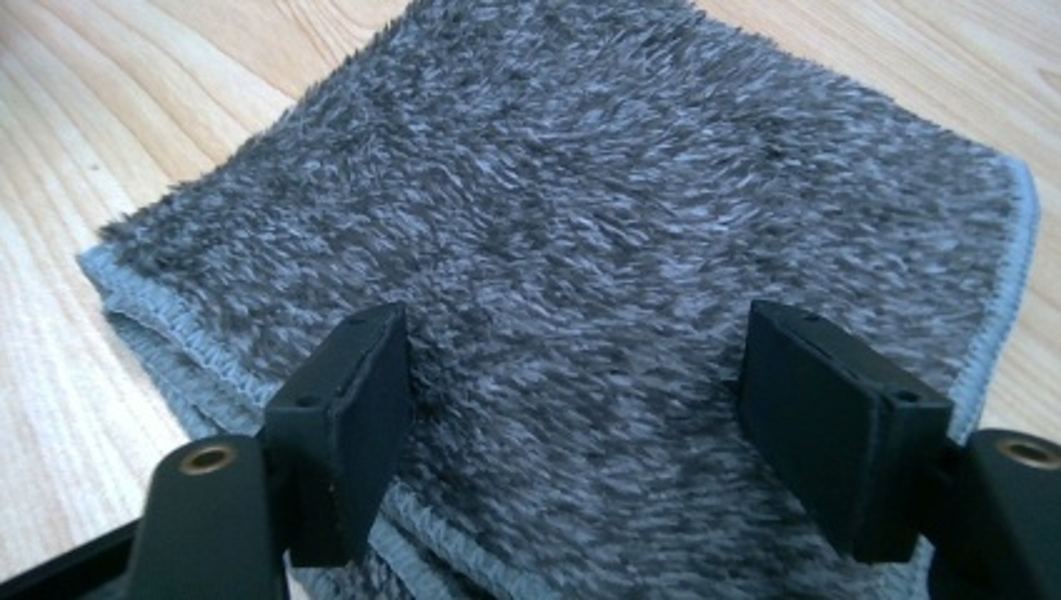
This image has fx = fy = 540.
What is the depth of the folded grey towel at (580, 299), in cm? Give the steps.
Real size: about 17.8 cm
Edge pixels: (101, 299), (1019, 299)
Size in the image = 1019 - 101 = 918 px
Distance from the camera = focal length * real size / size in the image = 540 * 17.8 / 918 = 10.5 cm
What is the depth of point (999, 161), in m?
0.12
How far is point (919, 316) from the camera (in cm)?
10.2
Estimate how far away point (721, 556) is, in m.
0.08
